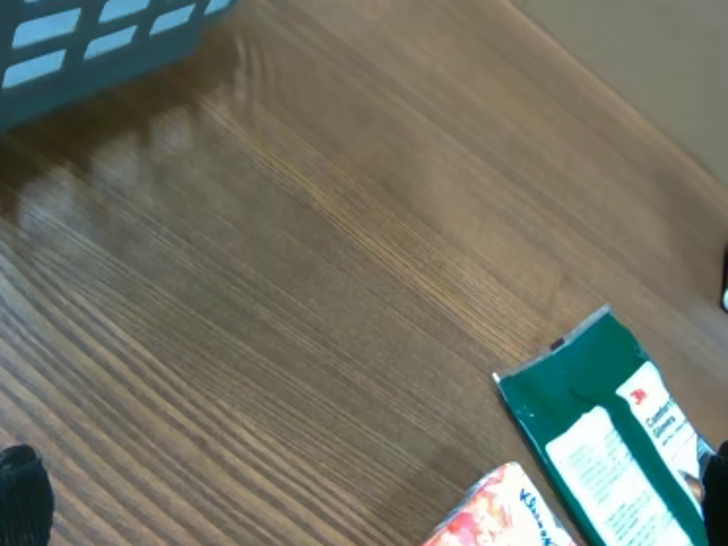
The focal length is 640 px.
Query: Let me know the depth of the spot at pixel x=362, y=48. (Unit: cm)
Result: 44.5 centimeters.
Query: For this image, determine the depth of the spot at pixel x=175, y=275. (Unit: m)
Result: 0.287 meters.
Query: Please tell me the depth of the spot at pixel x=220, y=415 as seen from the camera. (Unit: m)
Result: 0.266 meters.
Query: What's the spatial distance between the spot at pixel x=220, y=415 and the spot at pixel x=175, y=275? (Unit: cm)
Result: 6.6 centimeters.
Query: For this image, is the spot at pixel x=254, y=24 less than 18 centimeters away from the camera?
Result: No.
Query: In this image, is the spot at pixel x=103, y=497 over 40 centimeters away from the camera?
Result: No.
